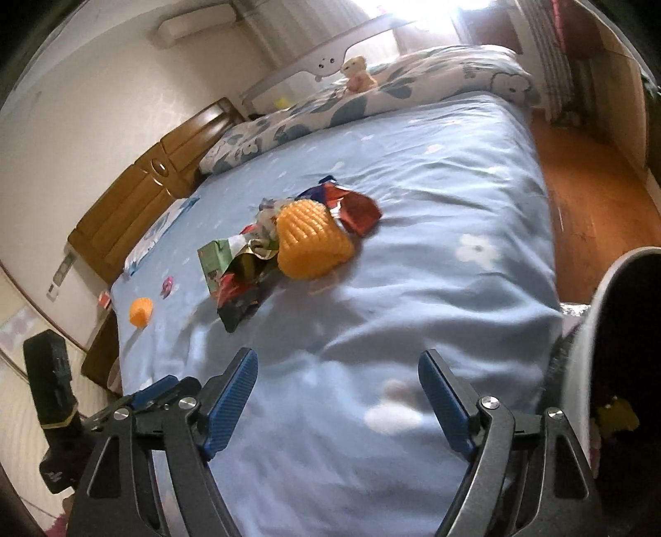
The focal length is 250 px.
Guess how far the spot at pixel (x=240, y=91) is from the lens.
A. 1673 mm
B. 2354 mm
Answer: A.
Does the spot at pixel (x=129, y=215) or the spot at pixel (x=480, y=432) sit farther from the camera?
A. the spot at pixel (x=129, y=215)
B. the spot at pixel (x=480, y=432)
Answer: A.
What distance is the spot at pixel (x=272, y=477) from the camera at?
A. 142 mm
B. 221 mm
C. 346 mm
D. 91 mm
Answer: A.
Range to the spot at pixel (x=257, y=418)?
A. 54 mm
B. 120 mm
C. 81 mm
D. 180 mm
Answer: D.
